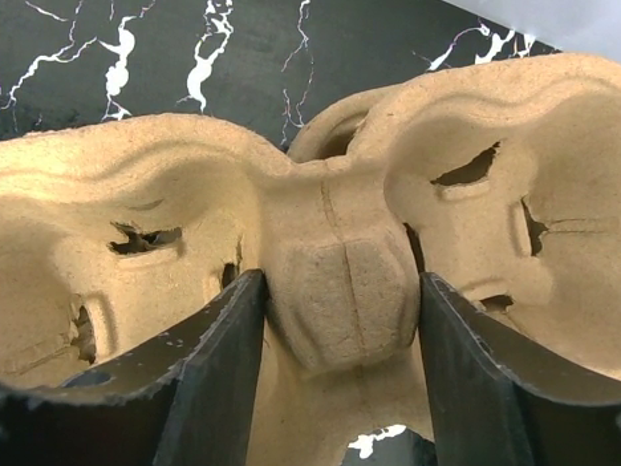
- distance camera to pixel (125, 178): 12.7 cm
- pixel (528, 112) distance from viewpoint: 14.0 cm
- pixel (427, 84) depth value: 13.5 cm
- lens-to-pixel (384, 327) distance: 13.4 cm
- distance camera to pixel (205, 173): 13.7 cm
